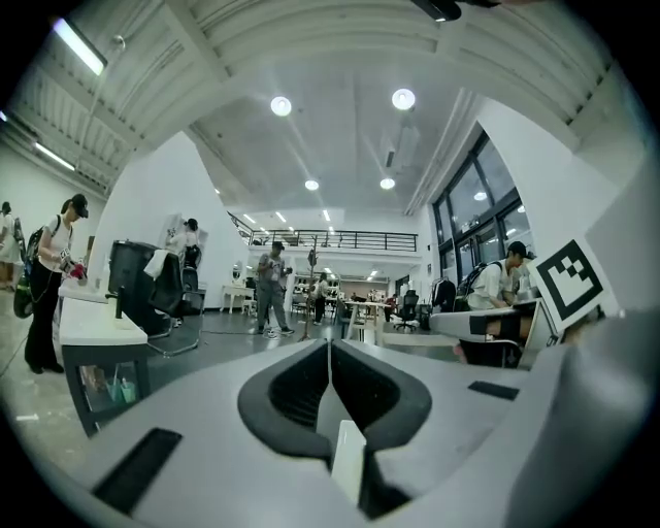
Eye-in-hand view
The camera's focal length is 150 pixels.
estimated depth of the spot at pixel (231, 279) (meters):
4.3
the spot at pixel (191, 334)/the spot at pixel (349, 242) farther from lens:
spot at pixel (349, 242)
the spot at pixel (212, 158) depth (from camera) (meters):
4.7
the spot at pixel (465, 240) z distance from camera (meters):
3.5
